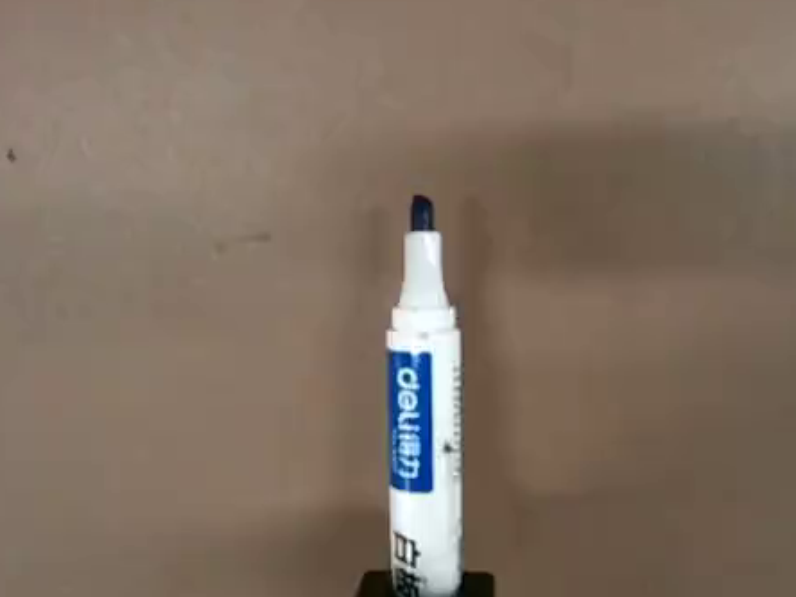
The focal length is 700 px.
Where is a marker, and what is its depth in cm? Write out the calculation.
Pixel: (422, 337)
Endpoints: (389, 500), (459, 499)
Apparent size = sqrt((459 - 389)^2 + (500 - 499)^2) = 70 px
True size: about 1.3 cm
Distance = focal length * true size / apparent size = 700 * 1.3 / 70 = 13.0 cm
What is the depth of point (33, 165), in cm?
15.0
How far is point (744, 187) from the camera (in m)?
0.15
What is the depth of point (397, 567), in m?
0.13
